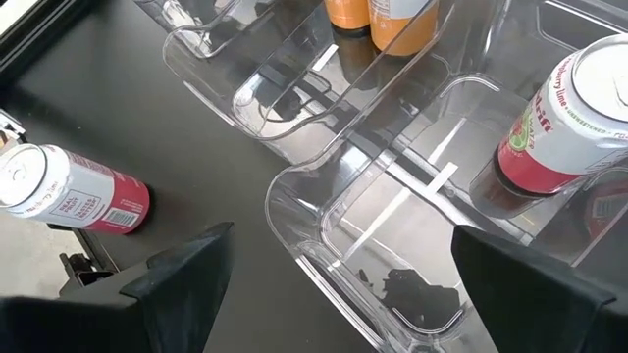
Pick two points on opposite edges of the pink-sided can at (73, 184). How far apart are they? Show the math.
Physical size ≈ 6.3 cm
Edges: (65, 225), (79, 156)
Size in pixels = √((79 − 65)² + (225 − 156)²) = 70 px
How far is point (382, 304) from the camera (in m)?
0.277
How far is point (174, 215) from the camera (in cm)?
35.4
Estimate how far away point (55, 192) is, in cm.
25.7
